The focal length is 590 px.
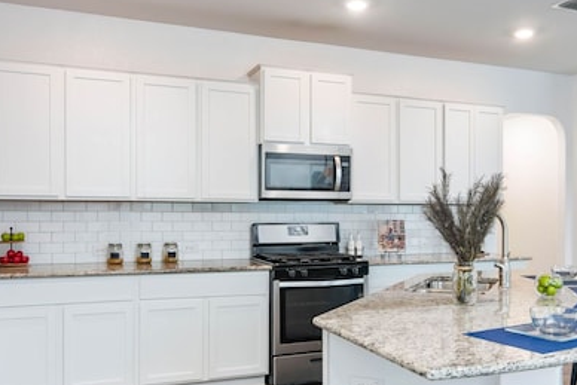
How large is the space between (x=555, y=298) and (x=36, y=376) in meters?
3.10

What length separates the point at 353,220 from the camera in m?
5.23

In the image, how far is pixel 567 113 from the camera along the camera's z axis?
613 centimetres

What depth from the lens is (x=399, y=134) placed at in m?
5.03

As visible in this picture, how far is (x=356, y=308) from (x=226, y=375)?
2096 millimetres

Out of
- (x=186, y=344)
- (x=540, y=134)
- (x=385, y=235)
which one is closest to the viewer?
(x=186, y=344)

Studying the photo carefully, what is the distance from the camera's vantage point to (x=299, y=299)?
14.1 feet

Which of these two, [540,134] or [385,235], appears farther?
[540,134]

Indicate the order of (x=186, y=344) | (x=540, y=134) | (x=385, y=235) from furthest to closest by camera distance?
1. (x=540, y=134)
2. (x=385, y=235)
3. (x=186, y=344)

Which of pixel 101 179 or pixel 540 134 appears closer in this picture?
pixel 101 179

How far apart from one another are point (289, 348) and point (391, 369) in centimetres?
237

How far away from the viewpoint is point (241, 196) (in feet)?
14.8

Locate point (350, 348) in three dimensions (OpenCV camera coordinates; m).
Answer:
(0.22, 0.54, 2.03)

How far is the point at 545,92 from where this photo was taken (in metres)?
6.04

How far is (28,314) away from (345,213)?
2591 millimetres

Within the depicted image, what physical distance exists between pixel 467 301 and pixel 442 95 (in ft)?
11.4

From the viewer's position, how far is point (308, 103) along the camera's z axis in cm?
463

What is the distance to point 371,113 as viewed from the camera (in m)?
4.97

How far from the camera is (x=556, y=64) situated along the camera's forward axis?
18.6 ft

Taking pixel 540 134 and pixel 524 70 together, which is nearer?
pixel 524 70

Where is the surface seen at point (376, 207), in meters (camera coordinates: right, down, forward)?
(0.80, 0.14, 5.32)

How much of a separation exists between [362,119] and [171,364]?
2425 millimetres

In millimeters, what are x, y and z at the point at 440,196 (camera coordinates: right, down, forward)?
(678, 20, 2595)
